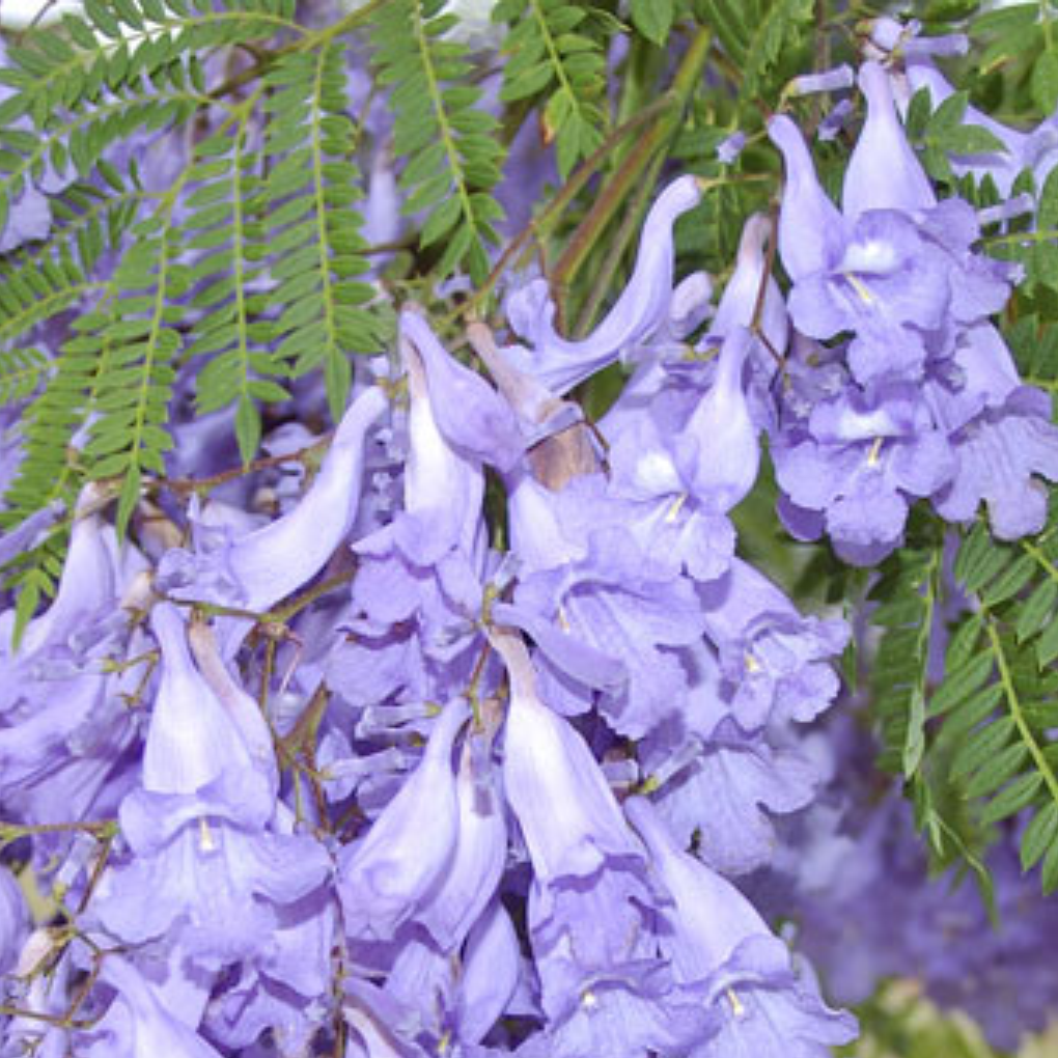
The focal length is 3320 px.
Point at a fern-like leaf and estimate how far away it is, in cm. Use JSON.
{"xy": [318, 222], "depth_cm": 53.3}
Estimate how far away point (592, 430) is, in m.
0.504
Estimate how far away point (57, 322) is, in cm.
57.2
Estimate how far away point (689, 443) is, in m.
0.497
